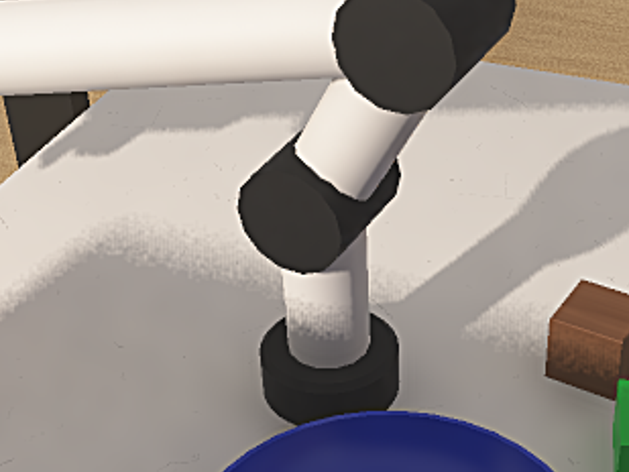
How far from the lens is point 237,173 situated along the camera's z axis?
942 mm

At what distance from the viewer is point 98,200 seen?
921 millimetres

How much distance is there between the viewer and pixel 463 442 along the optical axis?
2.139ft

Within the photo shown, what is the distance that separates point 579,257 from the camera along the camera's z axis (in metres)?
0.84

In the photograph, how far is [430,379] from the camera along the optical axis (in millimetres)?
745

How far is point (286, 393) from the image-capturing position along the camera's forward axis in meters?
0.70

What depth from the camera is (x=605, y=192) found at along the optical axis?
89.9 centimetres

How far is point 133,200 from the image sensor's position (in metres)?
0.92
